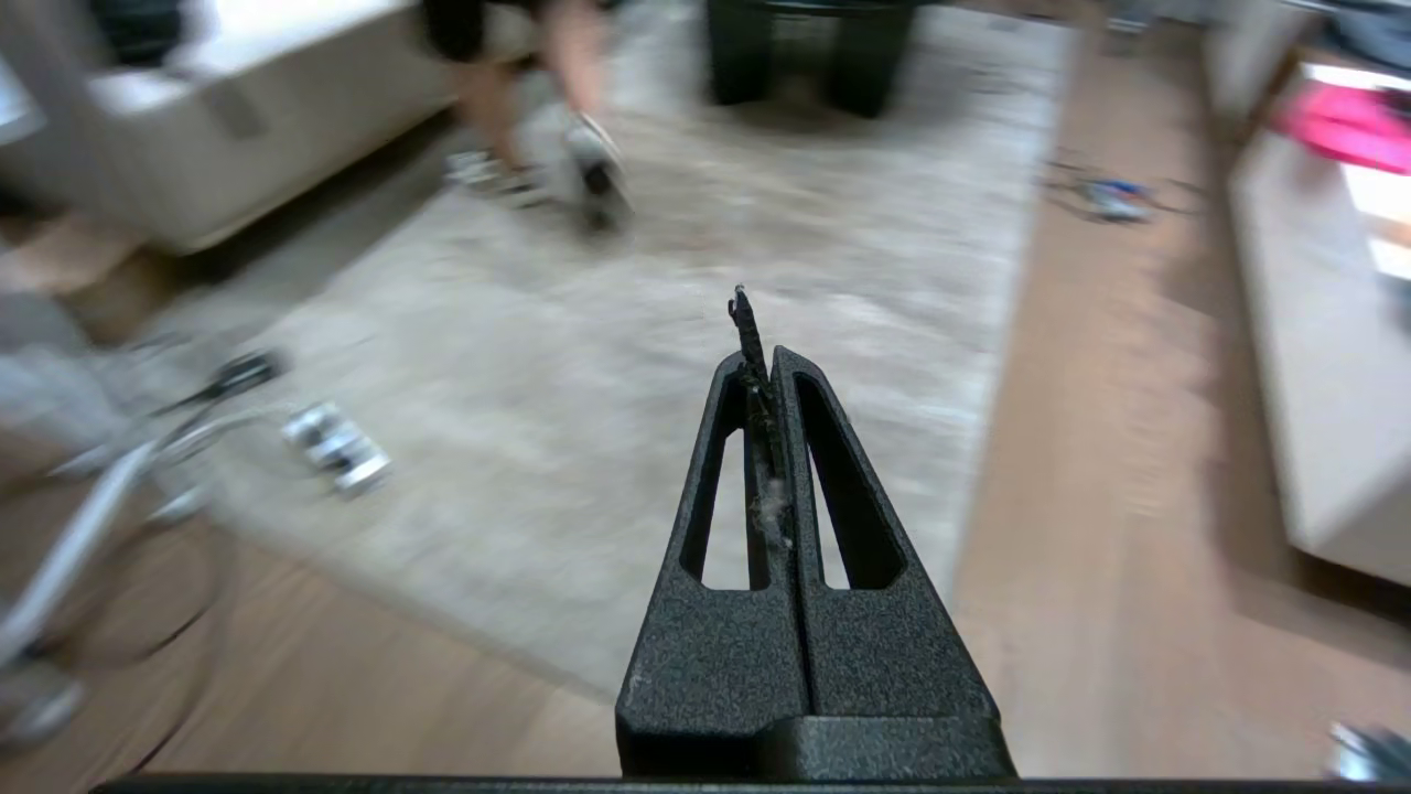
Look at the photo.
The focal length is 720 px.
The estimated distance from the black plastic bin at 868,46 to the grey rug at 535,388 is 1416 mm.
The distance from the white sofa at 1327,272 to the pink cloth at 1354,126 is 329 mm.
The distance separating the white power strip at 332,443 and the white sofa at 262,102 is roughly 755 mm.
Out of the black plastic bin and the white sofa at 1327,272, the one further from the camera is the black plastic bin.
